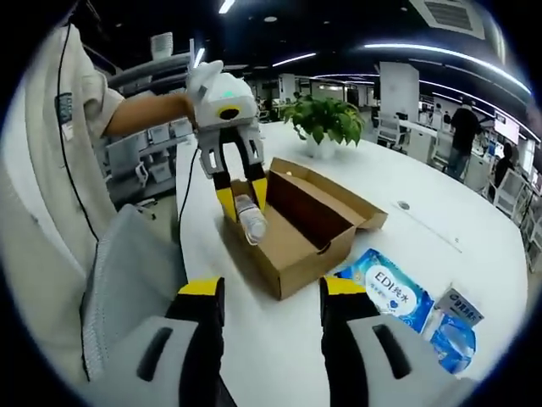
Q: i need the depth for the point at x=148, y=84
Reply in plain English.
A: The z-distance from the camera to the point at x=148, y=84 is 2.28 meters.
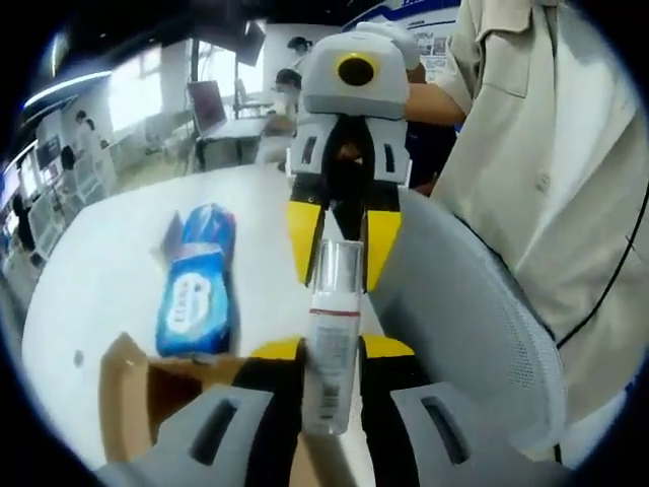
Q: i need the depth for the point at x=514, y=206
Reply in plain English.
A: The z-distance from the camera to the point at x=514, y=206 is 0.17 meters.
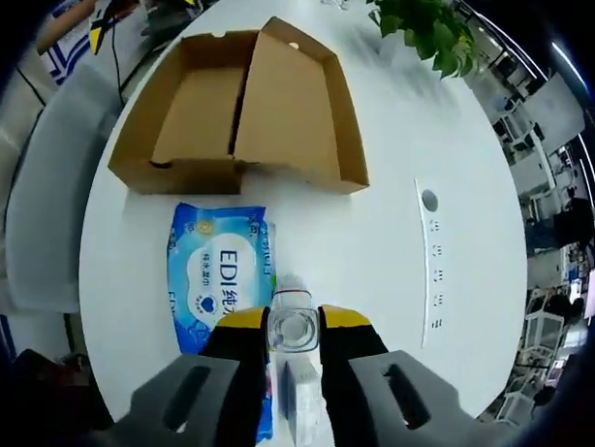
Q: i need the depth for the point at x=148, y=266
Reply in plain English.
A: The z-distance from the camera to the point at x=148, y=266 is 0.21 meters.
